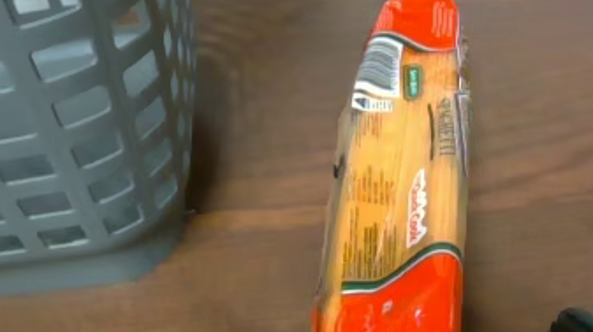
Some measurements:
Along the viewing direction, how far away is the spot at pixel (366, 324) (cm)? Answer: ~21.0 cm
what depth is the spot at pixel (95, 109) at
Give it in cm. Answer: ~22.6 cm
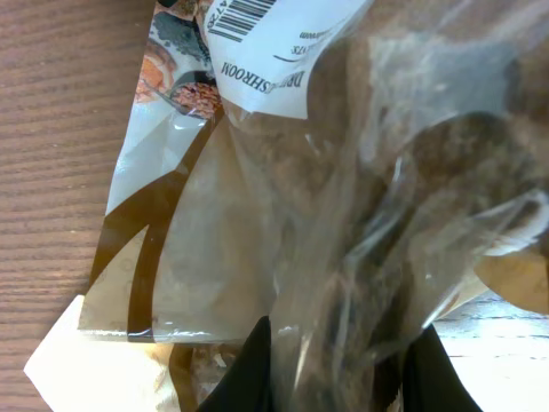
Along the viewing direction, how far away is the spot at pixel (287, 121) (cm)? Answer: ~9.4 cm
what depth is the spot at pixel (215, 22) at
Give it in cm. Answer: ~9.1 cm
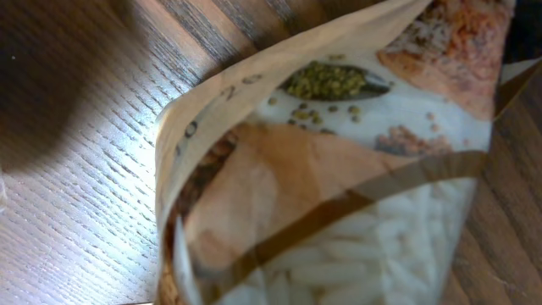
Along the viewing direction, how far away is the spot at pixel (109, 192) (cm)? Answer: ~9.7 cm
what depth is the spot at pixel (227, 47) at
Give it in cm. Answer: ~7.7 cm
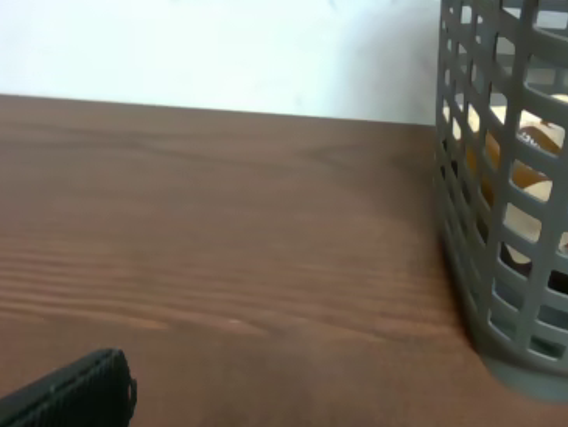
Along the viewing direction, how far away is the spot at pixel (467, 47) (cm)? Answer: ~26.0 cm
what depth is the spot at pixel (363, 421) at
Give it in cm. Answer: ~27.2 cm
